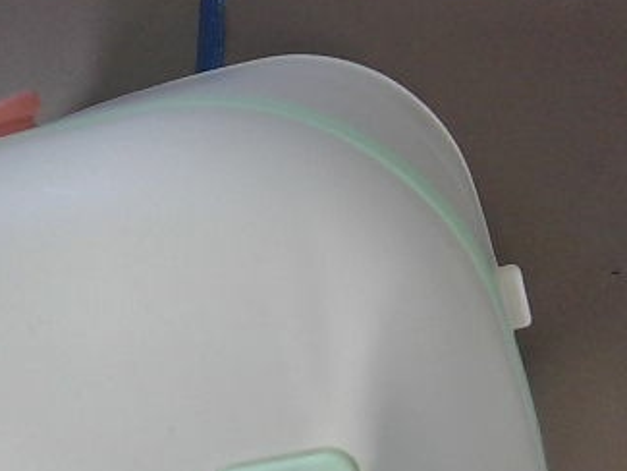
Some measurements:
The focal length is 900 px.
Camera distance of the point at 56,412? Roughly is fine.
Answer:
6 inches
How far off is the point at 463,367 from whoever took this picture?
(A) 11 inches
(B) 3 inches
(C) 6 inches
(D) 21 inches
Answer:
C
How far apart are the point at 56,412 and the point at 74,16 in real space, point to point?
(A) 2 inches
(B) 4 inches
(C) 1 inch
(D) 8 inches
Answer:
D
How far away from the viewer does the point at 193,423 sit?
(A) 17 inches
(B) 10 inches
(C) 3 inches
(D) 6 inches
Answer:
D
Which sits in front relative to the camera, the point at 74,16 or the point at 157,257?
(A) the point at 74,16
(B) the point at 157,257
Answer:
B
